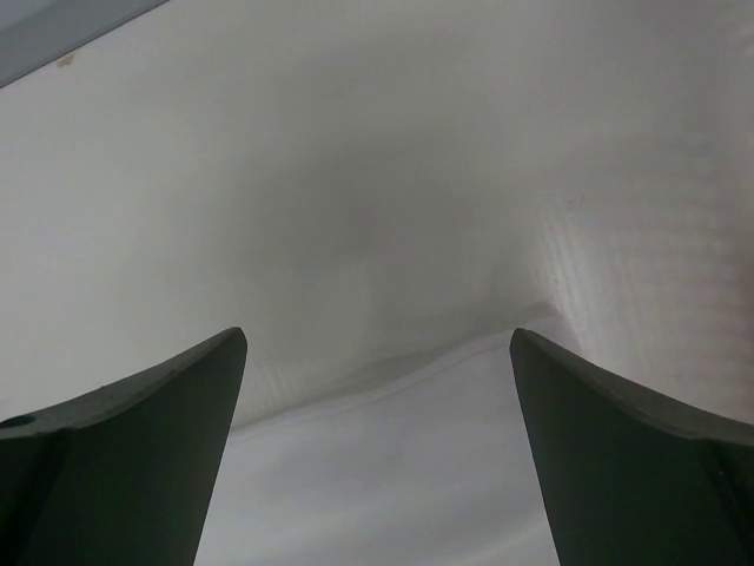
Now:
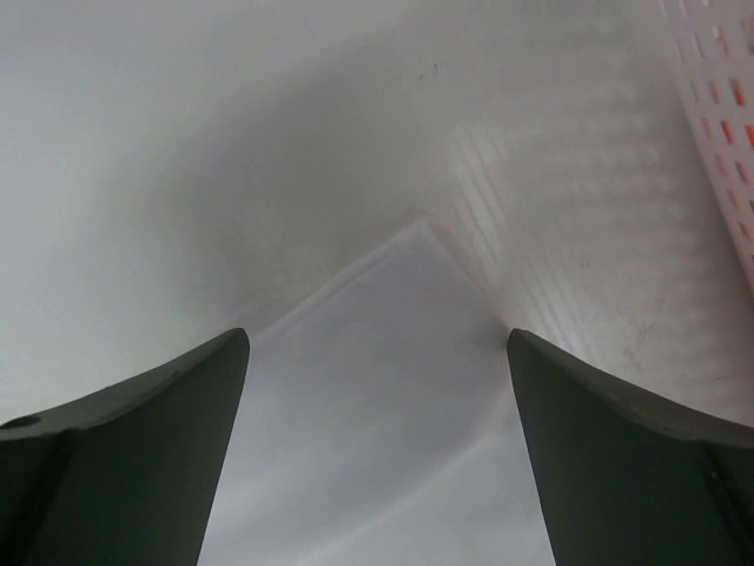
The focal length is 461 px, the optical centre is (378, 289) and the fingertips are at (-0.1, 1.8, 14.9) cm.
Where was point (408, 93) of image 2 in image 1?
[555, 212]
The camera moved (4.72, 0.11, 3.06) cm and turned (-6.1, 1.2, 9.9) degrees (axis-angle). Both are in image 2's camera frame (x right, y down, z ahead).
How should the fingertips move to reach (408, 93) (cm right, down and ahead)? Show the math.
Same point in image 1: (555, 212)
Lens distortion: small
Without the rotation = (555, 212) rotated by (6.1, -1.2, -9.9) degrees = (528, 132)
Disparity in x = 528 - 408 = 120 px
Pixels from centre = 528 - 378 = 150 px
Depth = (focal length · move right - pixels from centre · move ahead) / disparity = (461 · 4.72 - 150 · 3.06) / 120 = (2175.92 - 459) / 120 = 1716.92 / 120 = 14.3 cm
Right of the camera = (x - centre x) · depth / focal length = (408 - 378) · 14.3 / 461 = 0.9 cm
Down from the camera = (y - centre y) · depth / focal length = (93 - 289) · 14.3 / 461 = -6.1 cm
Offset = (right, down, depth) - fingertips = (0.9, -6.1, 14.3) - (-0.1, 1.8, 14.9) = (1.0, -7.9, -0.6) cm
Would the fingertips close on that exact spot? no
